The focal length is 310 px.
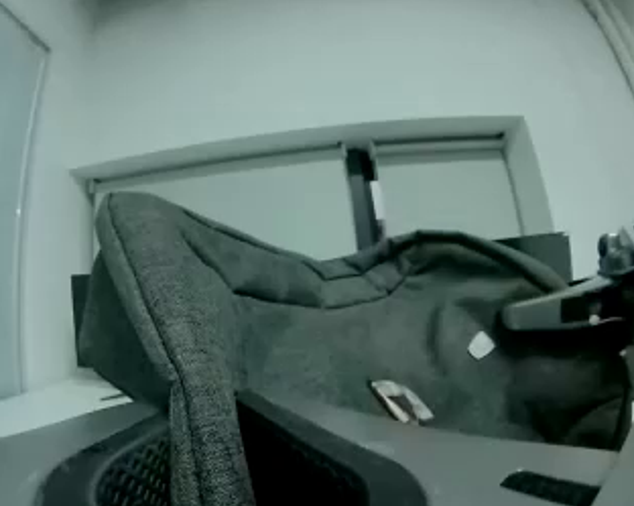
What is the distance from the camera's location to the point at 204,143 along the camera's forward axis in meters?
1.202

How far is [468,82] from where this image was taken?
4.561ft

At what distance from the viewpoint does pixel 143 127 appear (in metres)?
1.189

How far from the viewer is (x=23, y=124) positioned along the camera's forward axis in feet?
2.742

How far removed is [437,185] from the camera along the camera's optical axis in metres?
1.475

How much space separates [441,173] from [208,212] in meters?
1.117

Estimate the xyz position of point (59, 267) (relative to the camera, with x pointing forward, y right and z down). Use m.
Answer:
(1.048, -1.128, 0.077)

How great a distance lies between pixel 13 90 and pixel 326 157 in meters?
1.438

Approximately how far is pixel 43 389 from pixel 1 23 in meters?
1.594

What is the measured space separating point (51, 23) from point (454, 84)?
200.8cm

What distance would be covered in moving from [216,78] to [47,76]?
83.9 centimetres

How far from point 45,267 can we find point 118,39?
1.361 metres

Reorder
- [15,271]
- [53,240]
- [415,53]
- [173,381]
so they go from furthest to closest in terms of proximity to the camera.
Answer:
[415,53]
[53,240]
[15,271]
[173,381]

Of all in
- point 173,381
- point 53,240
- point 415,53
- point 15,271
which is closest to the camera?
point 173,381

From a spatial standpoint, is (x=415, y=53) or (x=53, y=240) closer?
(x=53, y=240)

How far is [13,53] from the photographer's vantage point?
2.359 ft

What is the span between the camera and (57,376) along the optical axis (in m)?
0.965

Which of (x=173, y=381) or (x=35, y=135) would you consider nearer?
(x=173, y=381)

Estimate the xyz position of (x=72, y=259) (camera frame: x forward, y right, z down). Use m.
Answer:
(1.134, -1.134, 0.039)

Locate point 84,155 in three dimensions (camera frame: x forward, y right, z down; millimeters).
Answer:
(1137, -1084, -483)

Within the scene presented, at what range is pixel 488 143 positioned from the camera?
1522mm

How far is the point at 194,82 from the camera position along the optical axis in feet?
4.107

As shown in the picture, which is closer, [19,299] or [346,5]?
[19,299]
